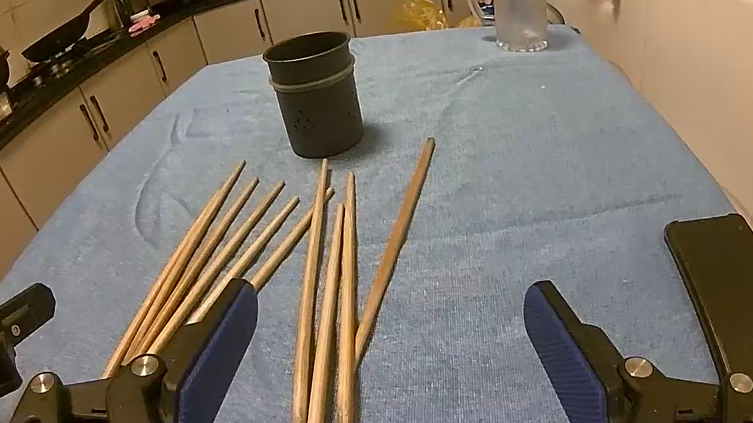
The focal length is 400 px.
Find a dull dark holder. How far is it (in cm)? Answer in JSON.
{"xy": [312, 66], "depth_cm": 31.5}
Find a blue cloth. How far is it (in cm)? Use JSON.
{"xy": [558, 177], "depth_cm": 29.4}
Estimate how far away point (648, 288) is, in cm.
19.5
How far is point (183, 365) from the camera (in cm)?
6.9
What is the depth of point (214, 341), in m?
0.079
